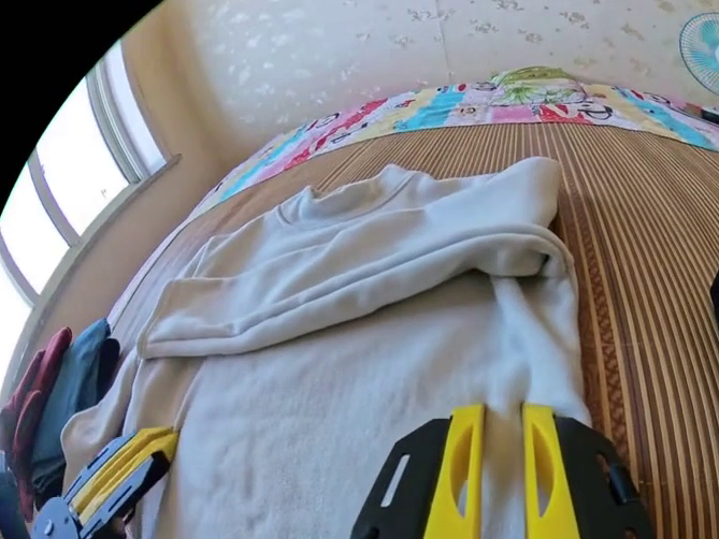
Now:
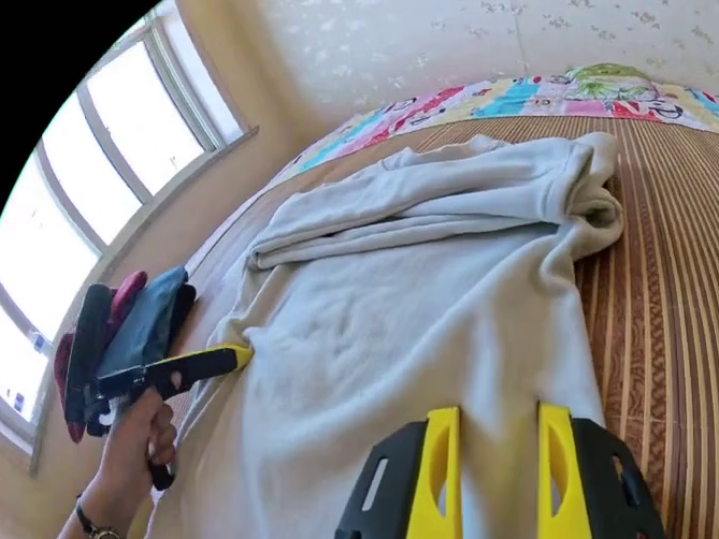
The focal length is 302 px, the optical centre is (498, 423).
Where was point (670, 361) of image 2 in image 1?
[630, 412]
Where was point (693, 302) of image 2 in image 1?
[648, 336]
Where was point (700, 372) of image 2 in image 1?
[662, 419]
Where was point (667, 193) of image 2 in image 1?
[607, 206]
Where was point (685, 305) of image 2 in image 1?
[639, 341]
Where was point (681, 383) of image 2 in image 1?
[644, 437]
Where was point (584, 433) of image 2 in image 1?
moved
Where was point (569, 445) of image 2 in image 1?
moved
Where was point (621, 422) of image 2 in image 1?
hidden
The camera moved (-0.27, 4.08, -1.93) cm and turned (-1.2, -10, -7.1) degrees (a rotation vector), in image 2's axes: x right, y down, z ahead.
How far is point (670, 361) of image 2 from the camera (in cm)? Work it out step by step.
Match in image 1: (630, 412)
Lens distortion: too large to triangulate
Depth ≈ 17.1 cm
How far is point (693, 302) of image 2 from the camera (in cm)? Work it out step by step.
Match in image 1: (648, 336)
Lens distortion: too large to triangulate
Depth ≈ 18.5 cm
